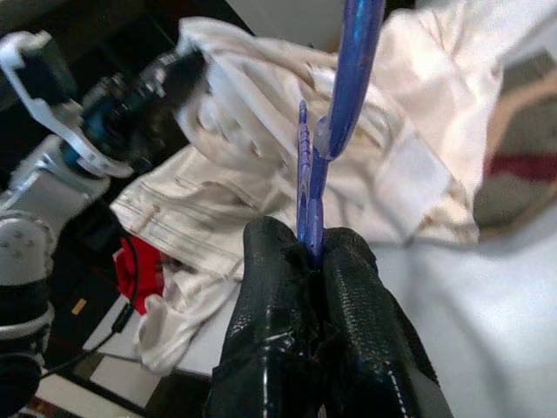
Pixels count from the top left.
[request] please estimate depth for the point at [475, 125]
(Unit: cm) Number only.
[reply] 26.2
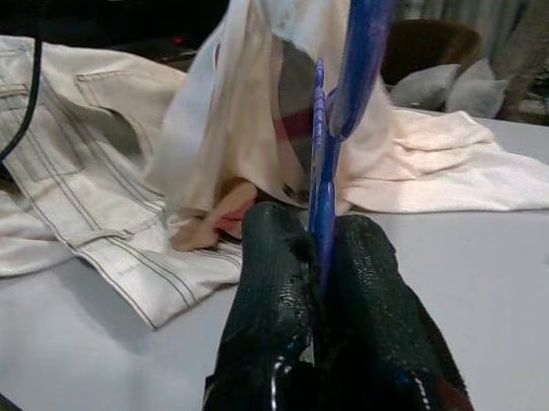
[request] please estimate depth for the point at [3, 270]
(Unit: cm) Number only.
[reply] 32.7
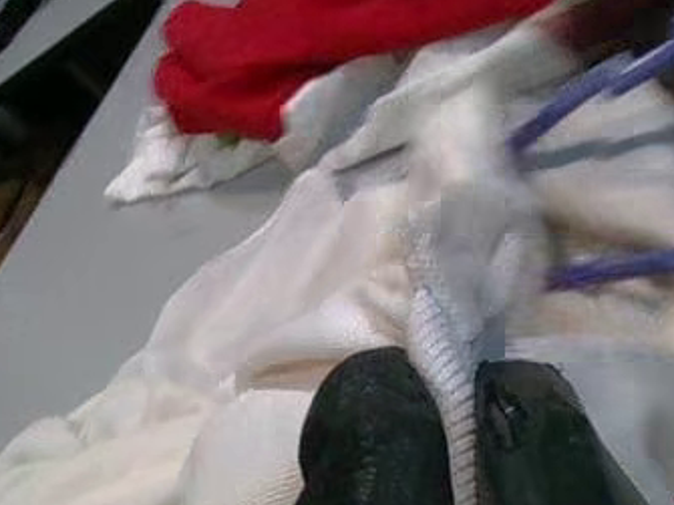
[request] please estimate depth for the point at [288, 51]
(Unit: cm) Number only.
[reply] 44.4
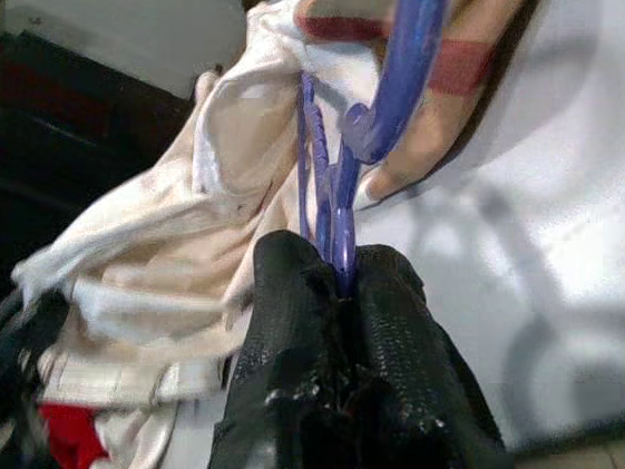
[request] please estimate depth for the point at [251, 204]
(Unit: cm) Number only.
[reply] 27.3
